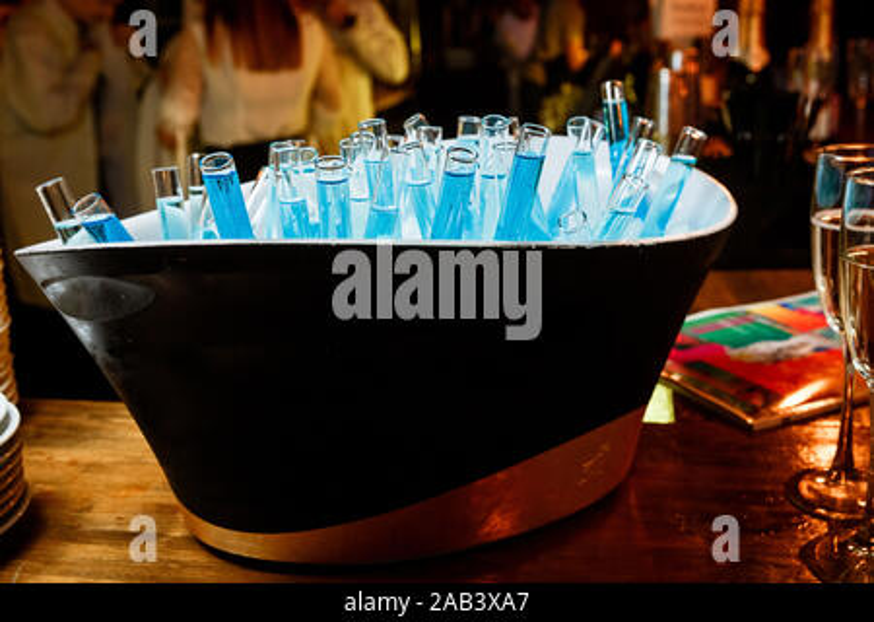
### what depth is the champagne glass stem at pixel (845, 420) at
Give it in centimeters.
101.3 centimeters

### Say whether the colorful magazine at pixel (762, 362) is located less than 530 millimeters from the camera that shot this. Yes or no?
no

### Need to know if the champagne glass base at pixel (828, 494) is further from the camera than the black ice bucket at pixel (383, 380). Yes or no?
yes

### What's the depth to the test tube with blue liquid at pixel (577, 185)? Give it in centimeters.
95.1 centimeters

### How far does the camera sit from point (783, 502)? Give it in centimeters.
97.4 centimeters

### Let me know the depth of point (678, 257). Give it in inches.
34.2 inches

